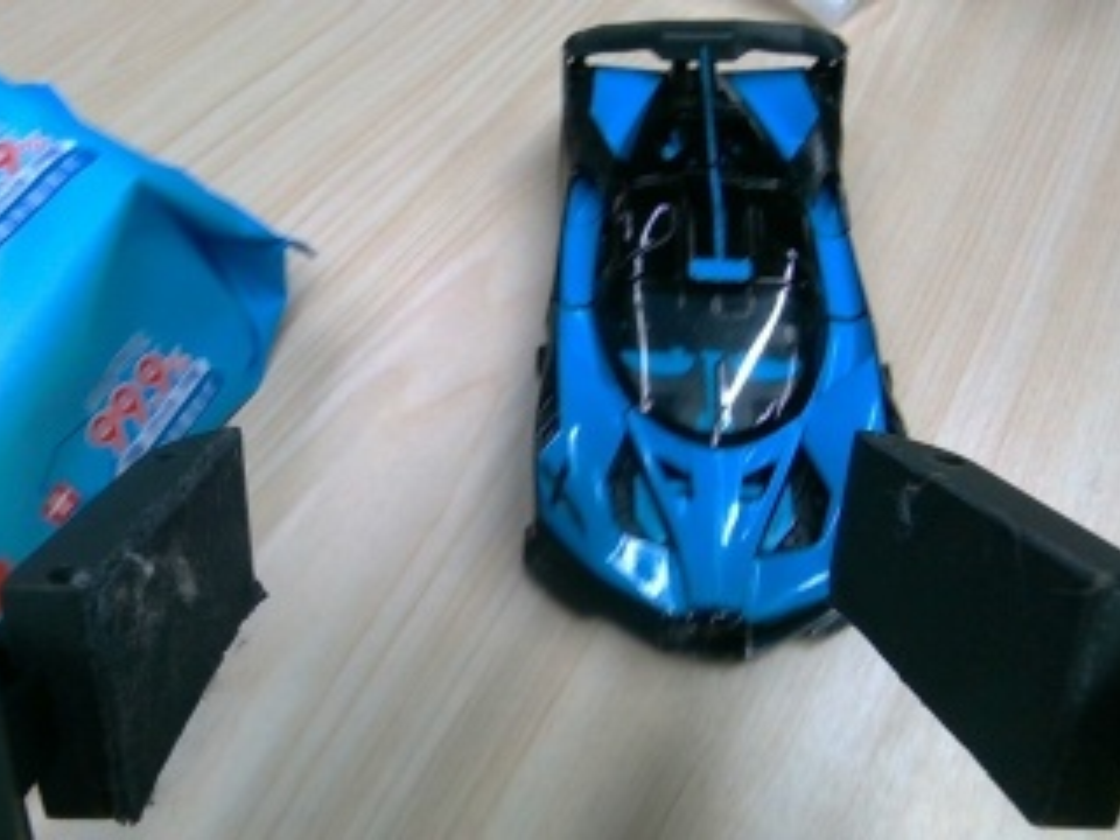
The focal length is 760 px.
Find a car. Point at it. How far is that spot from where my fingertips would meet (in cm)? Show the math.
Where the fingertips would meet: at (540, 471), depth ~ 11.4 cm
Car: at (708, 369), depth ~ 14.3 cm
Forward = object depth - fingertip depth = 14.3 - 11.4 = 2.9 cm
Right of the fingertips ~ 3.4 cm
Down from the fingertips ~ -1.7 cm
Straight-line distance = sqrt(forward**2 + right**2 + down**2) = sqrt(2.9**2 + 3.4**2 + (-1.7)**2) = 4.8 cm
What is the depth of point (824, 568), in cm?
13.0
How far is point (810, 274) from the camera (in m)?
0.152
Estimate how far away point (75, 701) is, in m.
0.064
